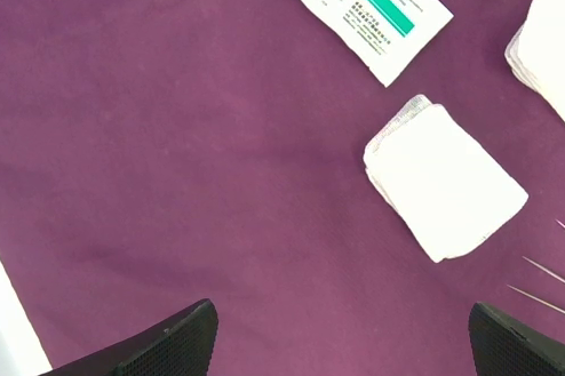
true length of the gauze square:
2.9in.
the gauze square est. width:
1.9in.
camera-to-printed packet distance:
8.7in.
